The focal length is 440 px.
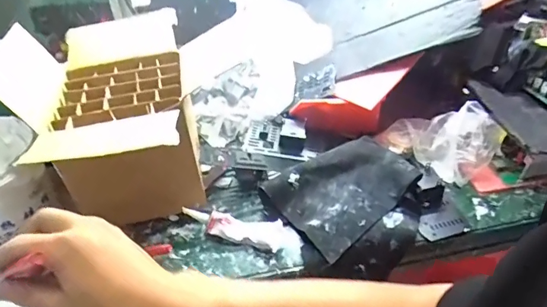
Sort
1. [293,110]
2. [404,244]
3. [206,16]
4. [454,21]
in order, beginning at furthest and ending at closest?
[206,16]
[293,110]
[454,21]
[404,244]

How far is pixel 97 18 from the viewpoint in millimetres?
839

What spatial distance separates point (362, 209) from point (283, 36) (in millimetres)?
329

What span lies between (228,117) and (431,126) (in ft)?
0.94

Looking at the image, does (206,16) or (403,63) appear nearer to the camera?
(403,63)

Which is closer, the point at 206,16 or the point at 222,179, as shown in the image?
the point at 222,179

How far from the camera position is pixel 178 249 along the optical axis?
51.0 cm

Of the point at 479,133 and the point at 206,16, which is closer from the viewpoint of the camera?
the point at 479,133

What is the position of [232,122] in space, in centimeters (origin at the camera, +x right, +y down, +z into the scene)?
(-6.2, -4.7, 66.3)

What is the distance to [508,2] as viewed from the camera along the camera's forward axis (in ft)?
2.16

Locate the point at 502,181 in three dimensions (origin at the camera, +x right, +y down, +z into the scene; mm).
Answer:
(282, 34, 546)

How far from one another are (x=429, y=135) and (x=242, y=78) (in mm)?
300

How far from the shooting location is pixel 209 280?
0.36m

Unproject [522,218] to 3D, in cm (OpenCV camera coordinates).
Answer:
(28.3, 7.5, 50.5)

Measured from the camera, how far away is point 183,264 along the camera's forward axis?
0.49 m

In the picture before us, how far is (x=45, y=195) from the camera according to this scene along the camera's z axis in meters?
0.51

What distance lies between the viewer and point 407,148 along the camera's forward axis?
0.62 meters

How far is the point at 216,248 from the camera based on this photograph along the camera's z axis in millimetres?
505

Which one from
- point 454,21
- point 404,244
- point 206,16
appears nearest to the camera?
point 404,244

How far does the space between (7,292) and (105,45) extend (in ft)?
1.22

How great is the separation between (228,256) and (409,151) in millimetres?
293

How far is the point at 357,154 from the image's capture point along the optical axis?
1.832ft

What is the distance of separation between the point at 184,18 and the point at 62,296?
0.74 meters
